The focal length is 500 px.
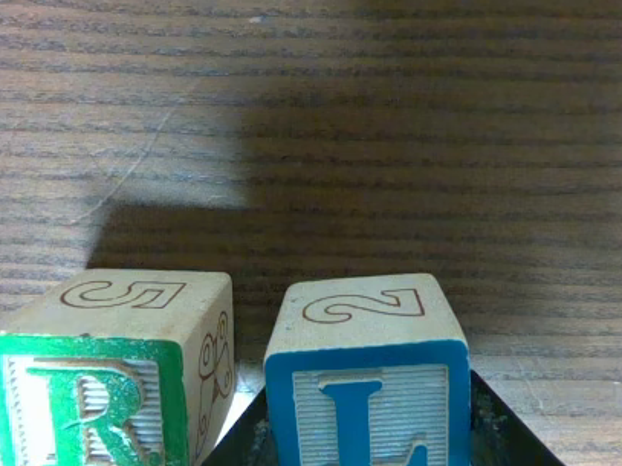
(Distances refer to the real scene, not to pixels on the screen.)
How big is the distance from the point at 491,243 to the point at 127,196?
0.07 metres

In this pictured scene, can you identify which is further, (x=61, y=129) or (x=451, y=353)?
(x=61, y=129)

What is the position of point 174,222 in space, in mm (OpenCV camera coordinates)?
(-26, -2, 99)

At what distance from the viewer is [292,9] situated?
89 mm

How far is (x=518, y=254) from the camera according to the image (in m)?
0.10

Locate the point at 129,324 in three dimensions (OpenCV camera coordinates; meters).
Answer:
(-0.027, 0.014, 0.077)

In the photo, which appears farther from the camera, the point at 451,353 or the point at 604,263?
the point at 604,263

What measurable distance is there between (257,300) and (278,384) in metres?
0.03

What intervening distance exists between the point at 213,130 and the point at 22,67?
0.04 metres

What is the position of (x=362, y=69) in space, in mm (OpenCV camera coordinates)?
(10, -30, 90)

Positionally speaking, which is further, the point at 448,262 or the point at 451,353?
the point at 448,262

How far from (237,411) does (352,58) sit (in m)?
0.08

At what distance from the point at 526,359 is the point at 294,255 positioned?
54 millimetres

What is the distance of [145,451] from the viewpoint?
0.08 metres

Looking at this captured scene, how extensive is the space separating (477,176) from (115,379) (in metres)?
0.07

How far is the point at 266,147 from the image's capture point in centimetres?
9.5

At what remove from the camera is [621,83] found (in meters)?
0.09

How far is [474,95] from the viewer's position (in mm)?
89

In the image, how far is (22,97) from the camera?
96mm

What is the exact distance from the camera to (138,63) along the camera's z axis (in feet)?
0.31

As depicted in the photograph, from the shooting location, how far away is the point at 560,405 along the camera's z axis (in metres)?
0.10
